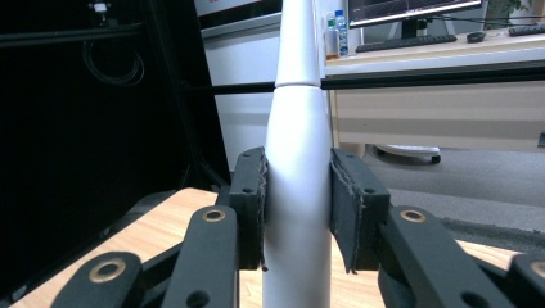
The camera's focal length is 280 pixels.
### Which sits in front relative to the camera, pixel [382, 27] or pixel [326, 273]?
Pixel [326, 273].

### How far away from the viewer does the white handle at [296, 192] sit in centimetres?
9.3 centimeters.

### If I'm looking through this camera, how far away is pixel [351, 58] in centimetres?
131.6 centimeters.

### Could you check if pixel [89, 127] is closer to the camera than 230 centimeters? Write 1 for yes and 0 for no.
1

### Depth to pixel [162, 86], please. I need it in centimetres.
146.0 centimeters.

